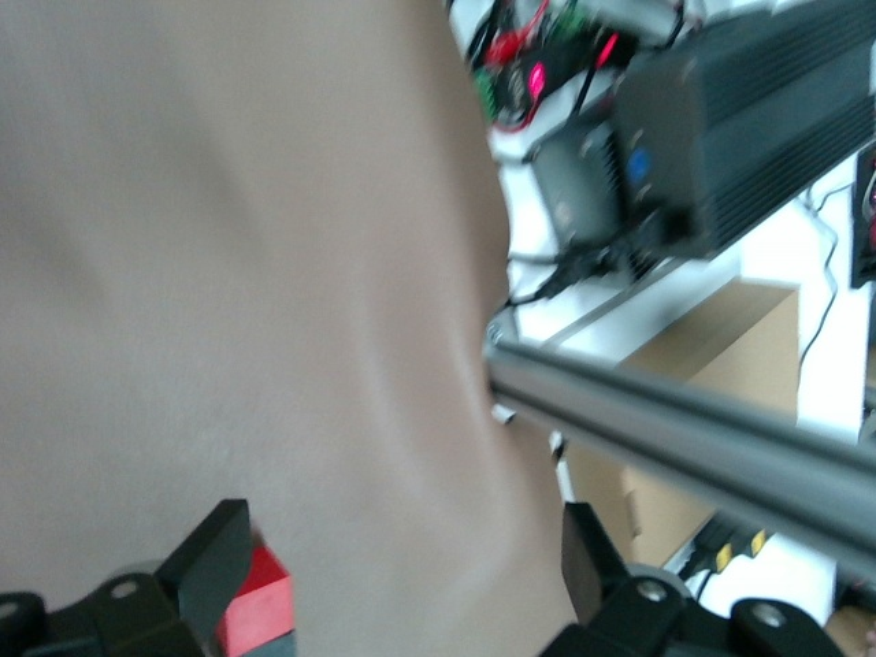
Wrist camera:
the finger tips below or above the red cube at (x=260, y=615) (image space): above
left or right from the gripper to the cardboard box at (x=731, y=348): right
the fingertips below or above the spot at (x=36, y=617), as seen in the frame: above
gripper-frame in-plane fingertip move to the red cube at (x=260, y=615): 8.3cm to the left; 9.1cm down
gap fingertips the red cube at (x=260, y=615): 15.7cm
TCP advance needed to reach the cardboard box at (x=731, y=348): 31.9cm
